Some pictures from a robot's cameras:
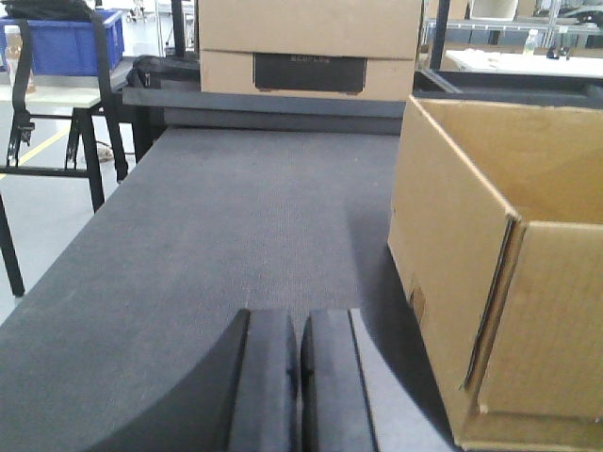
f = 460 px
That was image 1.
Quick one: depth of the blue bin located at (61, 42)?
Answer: I'd say 1.32 m.
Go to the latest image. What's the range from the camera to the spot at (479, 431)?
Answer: Around 0.33 m.
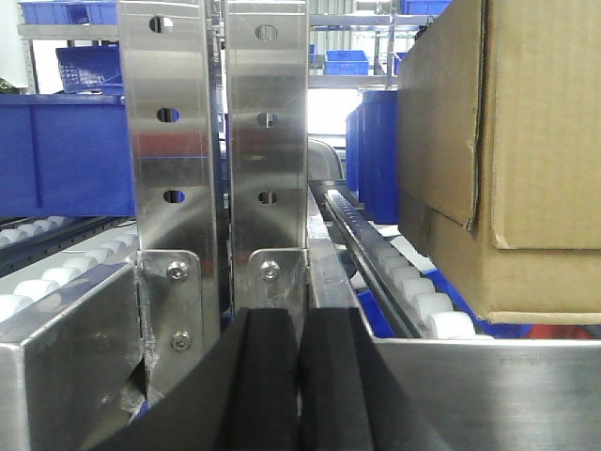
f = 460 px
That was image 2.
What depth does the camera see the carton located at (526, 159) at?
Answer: I'd say 0.26 m.
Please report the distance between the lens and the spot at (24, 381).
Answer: Depth: 0.17 m.
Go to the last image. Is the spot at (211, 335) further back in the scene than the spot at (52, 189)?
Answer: no
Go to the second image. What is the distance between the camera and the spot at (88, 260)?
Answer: 0.53 m, roughly.
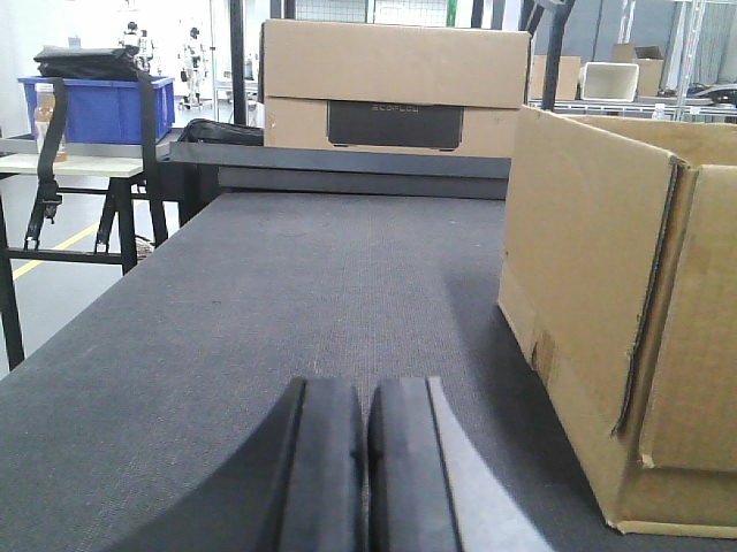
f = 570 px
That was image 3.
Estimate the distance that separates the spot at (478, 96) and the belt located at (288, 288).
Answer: My estimate is 0.55 m.
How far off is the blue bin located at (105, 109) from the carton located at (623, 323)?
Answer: Approximately 1.38 m.
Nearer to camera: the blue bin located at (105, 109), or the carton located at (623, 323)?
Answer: The nearer one is the carton.
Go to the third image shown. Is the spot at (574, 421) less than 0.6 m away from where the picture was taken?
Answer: yes
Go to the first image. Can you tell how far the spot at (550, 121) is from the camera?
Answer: 0.53 m or so.
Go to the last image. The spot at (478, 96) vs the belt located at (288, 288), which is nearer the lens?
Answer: It's the belt located at (288, 288).
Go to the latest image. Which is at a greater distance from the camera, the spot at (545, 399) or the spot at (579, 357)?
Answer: It would be the spot at (545, 399).
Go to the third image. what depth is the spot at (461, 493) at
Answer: Looks like 0.07 m.
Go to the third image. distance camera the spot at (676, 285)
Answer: Close to 0.25 m.
